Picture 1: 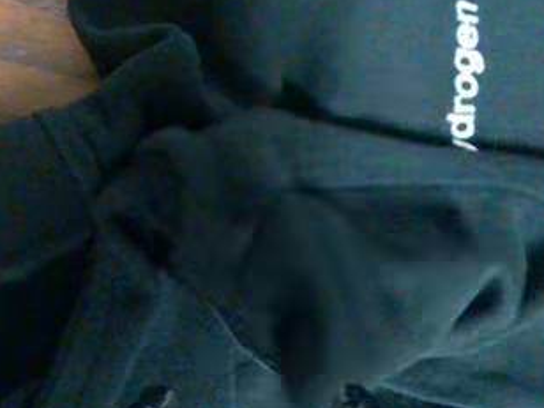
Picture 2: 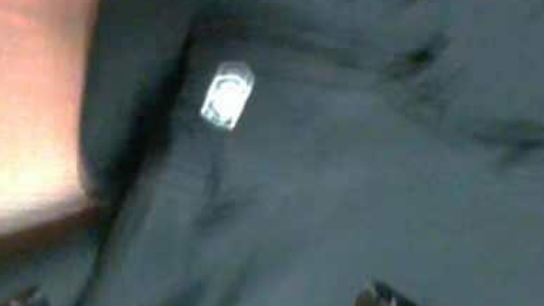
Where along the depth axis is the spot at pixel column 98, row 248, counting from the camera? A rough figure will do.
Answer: 9 inches
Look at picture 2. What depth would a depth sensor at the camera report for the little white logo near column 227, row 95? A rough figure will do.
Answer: 9 inches
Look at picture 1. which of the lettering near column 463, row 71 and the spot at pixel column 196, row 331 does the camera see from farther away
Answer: The lettering near column 463, row 71
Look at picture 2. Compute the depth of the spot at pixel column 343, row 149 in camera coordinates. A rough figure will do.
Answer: 10 inches
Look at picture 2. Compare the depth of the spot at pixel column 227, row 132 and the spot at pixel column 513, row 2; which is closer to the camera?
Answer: The spot at pixel column 227, row 132
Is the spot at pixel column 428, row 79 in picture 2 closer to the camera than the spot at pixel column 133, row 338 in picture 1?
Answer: No
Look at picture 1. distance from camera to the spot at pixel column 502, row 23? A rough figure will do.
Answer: 8 inches
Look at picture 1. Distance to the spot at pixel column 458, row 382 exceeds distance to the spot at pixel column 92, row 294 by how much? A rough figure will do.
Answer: 2 inches
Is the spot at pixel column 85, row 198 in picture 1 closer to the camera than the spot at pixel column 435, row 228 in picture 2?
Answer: Yes
